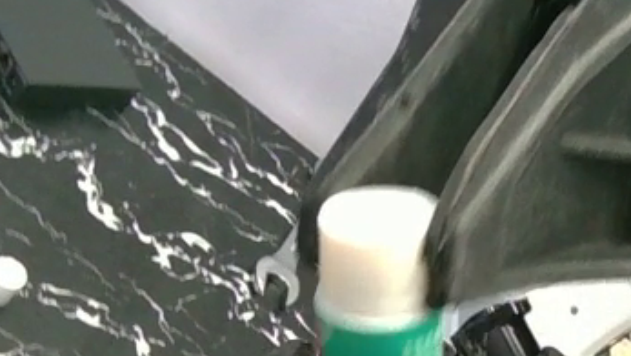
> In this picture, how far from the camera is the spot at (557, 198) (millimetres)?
130 millimetres or so.
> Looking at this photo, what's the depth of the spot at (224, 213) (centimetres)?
It's 66.7 centimetres away.
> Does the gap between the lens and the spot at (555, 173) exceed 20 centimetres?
Nope.
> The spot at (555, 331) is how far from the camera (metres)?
It's 0.571 metres away.
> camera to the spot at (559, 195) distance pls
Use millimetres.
130 millimetres from the camera.
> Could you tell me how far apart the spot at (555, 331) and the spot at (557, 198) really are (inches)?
Just about 18.7 inches.
